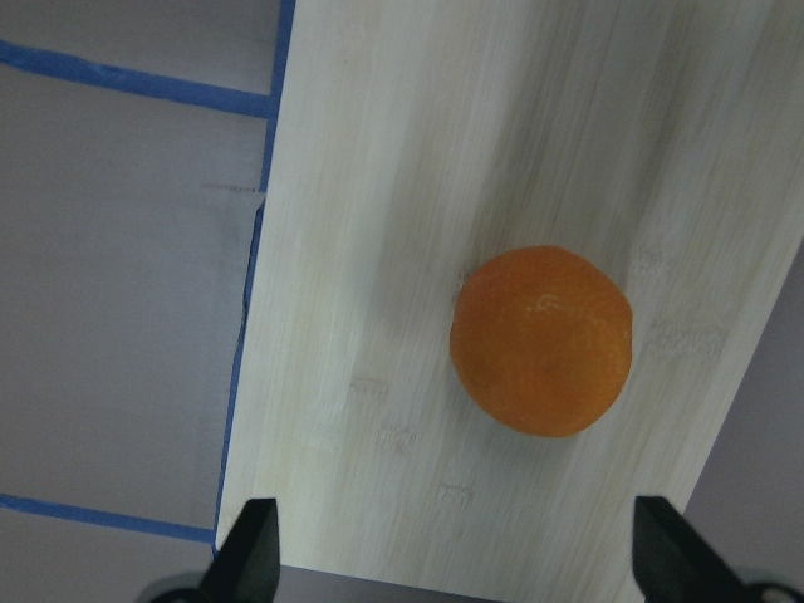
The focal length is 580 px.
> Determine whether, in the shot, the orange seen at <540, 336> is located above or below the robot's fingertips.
above
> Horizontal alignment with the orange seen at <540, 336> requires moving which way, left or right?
right
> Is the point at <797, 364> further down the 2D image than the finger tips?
no
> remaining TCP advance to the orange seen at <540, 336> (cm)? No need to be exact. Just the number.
4
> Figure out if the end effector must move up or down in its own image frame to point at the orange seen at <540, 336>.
up
